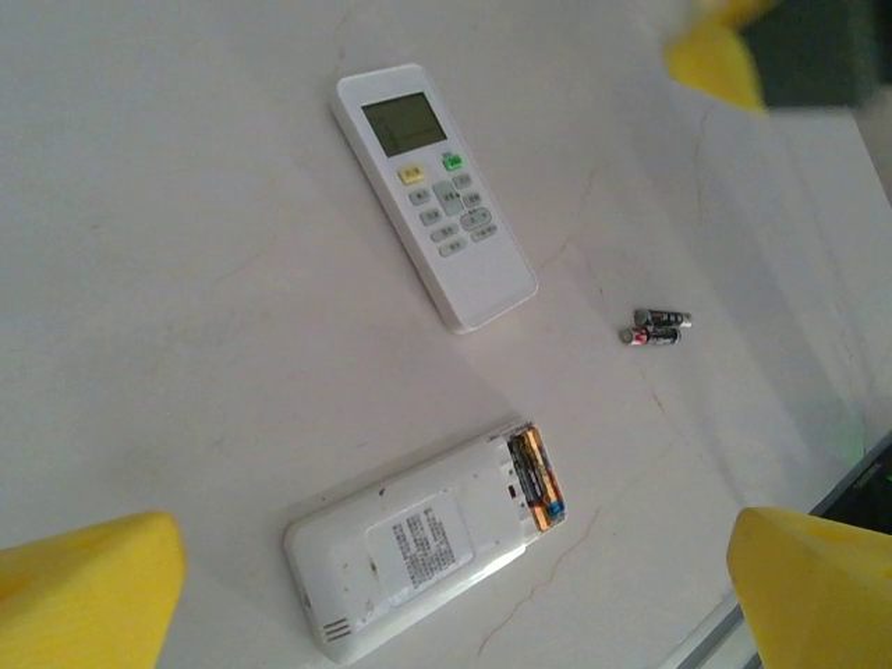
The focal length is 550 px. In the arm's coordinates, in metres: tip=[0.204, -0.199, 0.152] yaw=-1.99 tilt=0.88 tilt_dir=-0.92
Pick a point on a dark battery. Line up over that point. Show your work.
Dark battery: at (655, 319)
Spot straight below the gripper: (274, 517)
Error right in the image ≈ 0.212 m
Error up in the image ≈ 0.109 m
Image right, in the arm's axes = (cos(yaw), sin(yaw)) = (cos(-1.99), sin(-1.99)) = (-0.407, -0.913)
Image up, in the arm's axes = (-sin(yaw), cos(yaw)) = (0.913, -0.407)
Move = error right · image right + error up · image up = 0.212 · (-0.407, -0.913) + 0.109 · (0.913, -0.407) = (0.013, -0.238) m
Goal = tip + move = (0.204, -0.199) + (0.013, -0.238) = (0.217, -0.437) m
Length of the move = √(0.013² + (-0.238)²) = 0.238 m
Already lined up (within 0.02 m)? 0.238 ≥ 0.02, so no
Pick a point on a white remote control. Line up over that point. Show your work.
White remote control: at (404, 138)
Spot straight below the gripper: (274, 517)
Error right in the image ≈ 0.042 m
Error up in the image ≈ 0.170 m
Image right, in the arm's axes = (cos(yaw), sin(yaw)) = (cos(-1.99), sin(-1.99)) = (-0.407, -0.913)
Image up, in the arm's axes = (-sin(yaw), cos(yaw)) = (0.913, -0.407)
Move = error right · image right + error up · image up = 0.042 · (-0.407, -0.913) + 0.170 · (0.913, -0.407) = (0.138, -0.108) m
Goal = tip + move = (0.204, -0.199) + (0.138, -0.108) = (0.342, -0.307) m
Length of the move = √(0.138² + (-0.108)²) = 0.175 m
Already lined up (within 0.02 m)? 0.175 ≥ 0.02, so no
